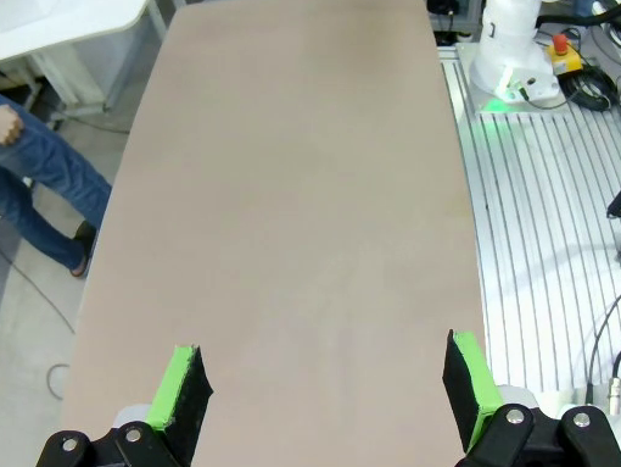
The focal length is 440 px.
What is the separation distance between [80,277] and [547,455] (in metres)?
1.907

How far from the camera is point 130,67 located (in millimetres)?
2287

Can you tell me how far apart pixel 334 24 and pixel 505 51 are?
1.230ft

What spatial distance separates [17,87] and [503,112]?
282.6cm

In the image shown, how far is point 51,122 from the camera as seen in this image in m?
2.163

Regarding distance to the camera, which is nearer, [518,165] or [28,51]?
[518,165]

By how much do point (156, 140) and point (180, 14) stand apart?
0.426 m

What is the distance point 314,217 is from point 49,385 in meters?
1.470

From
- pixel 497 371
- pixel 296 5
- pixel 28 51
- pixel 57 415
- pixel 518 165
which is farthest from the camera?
pixel 57 415

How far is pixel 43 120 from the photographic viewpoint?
219.8cm

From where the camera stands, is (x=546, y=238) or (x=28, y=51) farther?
(x=28, y=51)

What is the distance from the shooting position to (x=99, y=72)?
202.2 centimetres

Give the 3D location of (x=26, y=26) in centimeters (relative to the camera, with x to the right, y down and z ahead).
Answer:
(-91.5, -67.1, 111.2)

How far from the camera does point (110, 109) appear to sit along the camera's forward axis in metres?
2.145

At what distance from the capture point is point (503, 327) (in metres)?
0.693

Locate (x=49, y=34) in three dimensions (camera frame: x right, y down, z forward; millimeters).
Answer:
(-766, -587, 1055)

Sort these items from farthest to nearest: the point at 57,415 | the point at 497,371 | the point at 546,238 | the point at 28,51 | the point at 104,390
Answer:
the point at 57,415 > the point at 28,51 > the point at 546,238 > the point at 497,371 > the point at 104,390

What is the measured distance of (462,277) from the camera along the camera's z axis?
599 millimetres

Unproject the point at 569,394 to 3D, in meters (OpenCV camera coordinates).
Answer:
(0.429, 0.265, 0.611)

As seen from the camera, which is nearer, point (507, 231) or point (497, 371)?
point (497, 371)

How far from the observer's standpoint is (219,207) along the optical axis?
69.1 centimetres

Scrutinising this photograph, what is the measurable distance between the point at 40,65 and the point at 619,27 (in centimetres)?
243.1

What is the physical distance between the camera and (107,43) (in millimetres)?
2045
